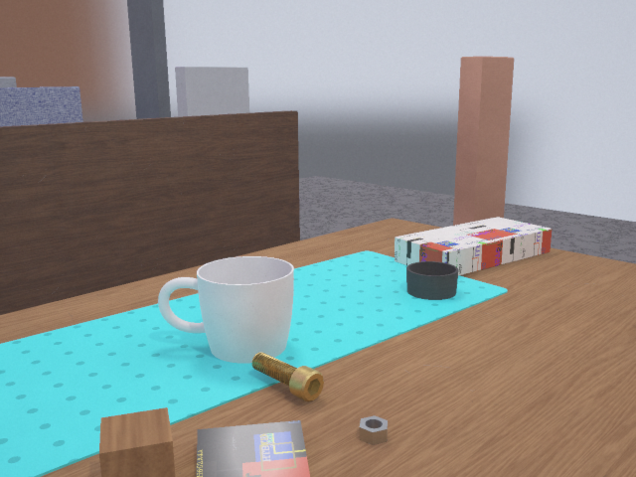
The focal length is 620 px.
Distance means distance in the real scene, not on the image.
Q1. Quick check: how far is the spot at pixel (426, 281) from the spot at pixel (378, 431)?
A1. approx. 296 mm

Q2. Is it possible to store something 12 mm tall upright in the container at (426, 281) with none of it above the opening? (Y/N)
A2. Y

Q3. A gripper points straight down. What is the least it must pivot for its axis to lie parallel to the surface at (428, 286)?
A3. approx. 2 degrees

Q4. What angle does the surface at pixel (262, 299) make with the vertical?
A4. approx. 2 degrees

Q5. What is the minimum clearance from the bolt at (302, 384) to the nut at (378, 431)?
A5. approx. 52 mm

